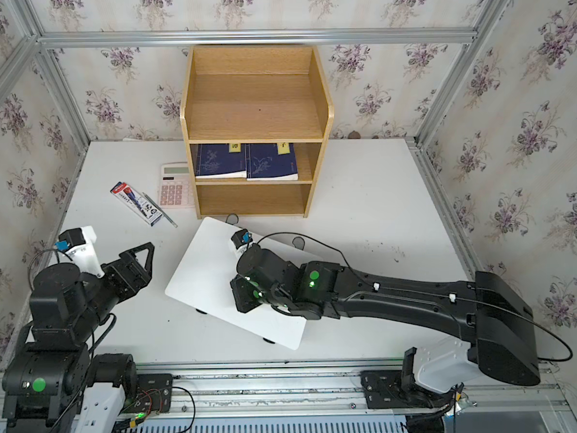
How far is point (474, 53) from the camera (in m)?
0.994
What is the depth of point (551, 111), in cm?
79.1
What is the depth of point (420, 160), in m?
1.212
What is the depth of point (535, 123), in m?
0.831
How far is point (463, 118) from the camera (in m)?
1.055
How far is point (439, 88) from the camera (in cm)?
111.7
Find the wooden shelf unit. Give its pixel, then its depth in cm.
(257, 121), 82.5 cm
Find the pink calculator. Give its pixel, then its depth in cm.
(176, 190), 107.6 cm
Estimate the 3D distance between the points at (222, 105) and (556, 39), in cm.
75.2
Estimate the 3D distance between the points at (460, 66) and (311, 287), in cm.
86.9
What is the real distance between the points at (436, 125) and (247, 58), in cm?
72.4
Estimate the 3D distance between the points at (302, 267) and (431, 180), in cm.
75.9
